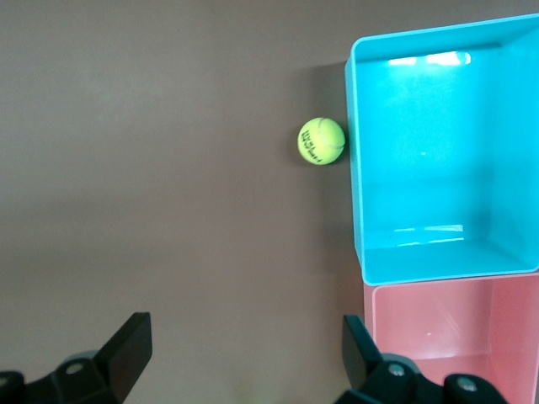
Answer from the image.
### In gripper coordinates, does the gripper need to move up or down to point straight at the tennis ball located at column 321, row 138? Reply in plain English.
It's up.

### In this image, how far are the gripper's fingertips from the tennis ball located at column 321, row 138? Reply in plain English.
32.3 cm in a straight line.

